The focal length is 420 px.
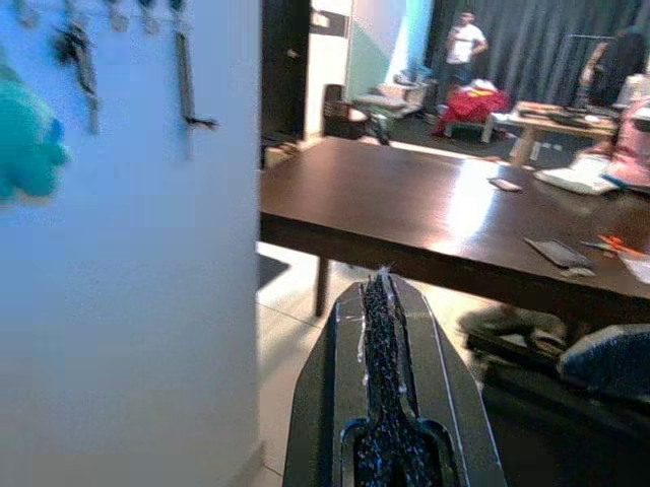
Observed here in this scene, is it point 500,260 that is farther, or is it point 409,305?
point 500,260

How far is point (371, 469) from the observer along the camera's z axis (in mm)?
63

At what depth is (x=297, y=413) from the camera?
0.071 meters

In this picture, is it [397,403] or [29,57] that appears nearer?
[397,403]

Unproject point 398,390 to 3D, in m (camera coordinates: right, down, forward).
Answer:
(0.012, 0.026, 0.072)

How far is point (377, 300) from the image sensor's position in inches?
3.72

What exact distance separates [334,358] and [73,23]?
384mm

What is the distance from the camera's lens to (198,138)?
500mm

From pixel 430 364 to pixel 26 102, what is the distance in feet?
1.157

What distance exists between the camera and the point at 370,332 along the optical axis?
8.5 centimetres

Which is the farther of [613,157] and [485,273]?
[613,157]

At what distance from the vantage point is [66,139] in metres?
0.356

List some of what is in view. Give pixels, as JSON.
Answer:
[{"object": "person", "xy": [465, 41]}]

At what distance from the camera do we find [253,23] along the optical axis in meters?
0.528

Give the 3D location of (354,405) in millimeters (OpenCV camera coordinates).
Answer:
(4, 28, 69)

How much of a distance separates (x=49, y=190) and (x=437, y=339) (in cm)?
35.8

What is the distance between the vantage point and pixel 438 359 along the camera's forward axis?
0.253 feet
